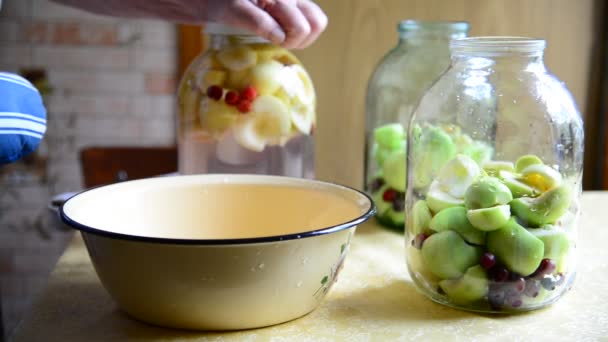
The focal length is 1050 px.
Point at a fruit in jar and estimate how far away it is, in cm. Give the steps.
Position in the image: (516, 248)
Edge pixels: (491, 231), (539, 264)
Size in pixels = sqrt((539 - 491)**2 + (264 - 231)**2) = 58 px
True size ~ 4.9 cm
Depth = focal length * true size / size in pixels = 1050 * 4.9 / 58 = 88.7 cm
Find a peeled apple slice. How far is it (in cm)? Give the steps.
Position in the image: (263, 123)
Edge pixels: (241, 144), (283, 104)
Size in pixels = sqrt((283 - 241)**2 + (144 - 104)**2) = 58 px
True size ~ 6.3 cm
Depth = focal length * true size / size in pixels = 1050 * 6.3 / 58 = 114.1 cm
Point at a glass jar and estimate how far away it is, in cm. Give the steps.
Position in the image: (494, 179)
Edge pixels: (488, 311), (500, 37)
Size in pixels = sqrt((500 - 488)**2 + (311 - 37)**2) = 274 px
True size ~ 24.8 cm
Depth = focal length * true size / size in pixels = 1050 * 24.8 / 274 = 95.0 cm
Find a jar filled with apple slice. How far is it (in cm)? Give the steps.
Position in the image: (246, 109)
Edge pixels: (206, 25), (278, 173)
Size in pixels = sqrt((278 - 206)**2 + (173 - 25)**2) = 165 px
True size ~ 18.1 cm
Depth = focal length * true size / size in pixels = 1050 * 18.1 / 165 = 115.2 cm
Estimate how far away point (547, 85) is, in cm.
98.0
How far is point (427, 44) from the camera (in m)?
1.260
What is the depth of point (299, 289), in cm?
86.7
